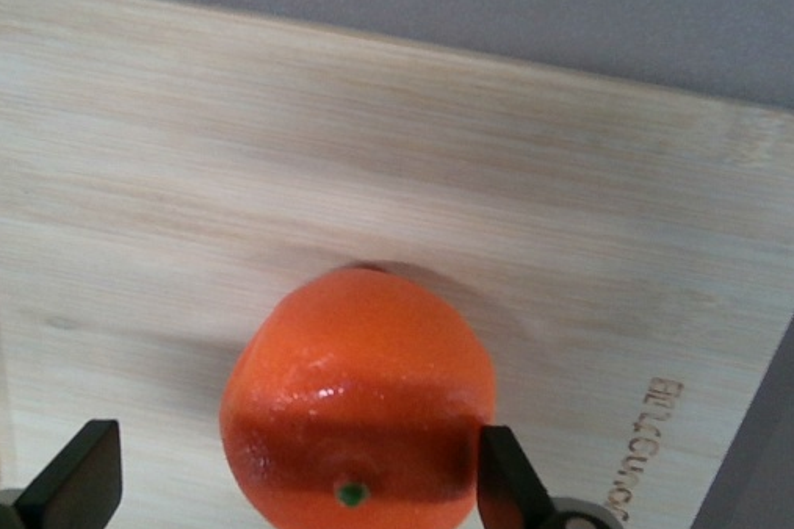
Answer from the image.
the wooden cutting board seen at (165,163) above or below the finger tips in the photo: above
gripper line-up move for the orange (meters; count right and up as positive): (0.015, 0.026)
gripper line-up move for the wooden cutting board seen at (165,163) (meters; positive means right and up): (-0.041, 0.080)
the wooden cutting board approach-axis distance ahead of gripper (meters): 0.024
